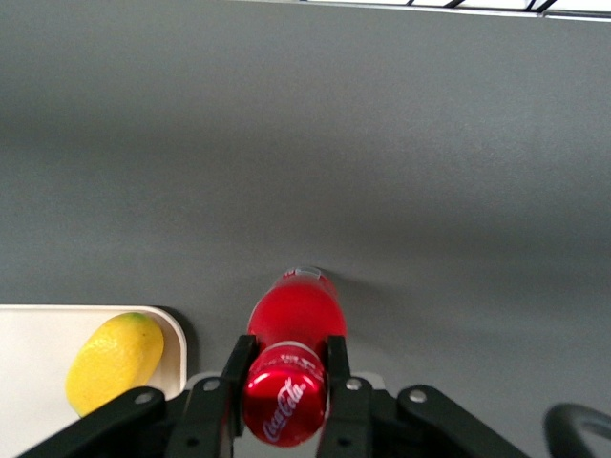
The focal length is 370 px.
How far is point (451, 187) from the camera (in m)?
0.30
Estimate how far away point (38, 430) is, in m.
0.29
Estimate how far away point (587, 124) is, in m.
0.30
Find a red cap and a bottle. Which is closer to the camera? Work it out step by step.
Red cap: pixel (284, 388), depth ≈ 11.2 cm
Bottle: pixel (293, 320), depth ≈ 15.3 cm
Compare the depths: 11.2 < 15.3
Closer: red cap
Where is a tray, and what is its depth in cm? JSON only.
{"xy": [43, 338], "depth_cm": 29.7}
